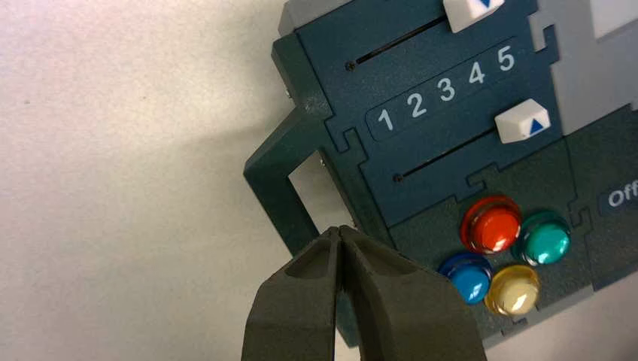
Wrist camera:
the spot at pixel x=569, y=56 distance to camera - 15cm
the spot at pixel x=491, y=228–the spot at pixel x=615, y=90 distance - 9cm
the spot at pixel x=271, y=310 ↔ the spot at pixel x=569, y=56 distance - 17cm
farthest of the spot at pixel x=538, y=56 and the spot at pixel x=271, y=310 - the spot at pixel x=538, y=56
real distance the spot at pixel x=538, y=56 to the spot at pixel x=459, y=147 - 5cm
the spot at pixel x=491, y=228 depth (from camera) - 16cm
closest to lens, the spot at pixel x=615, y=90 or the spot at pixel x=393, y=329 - the spot at pixel x=393, y=329
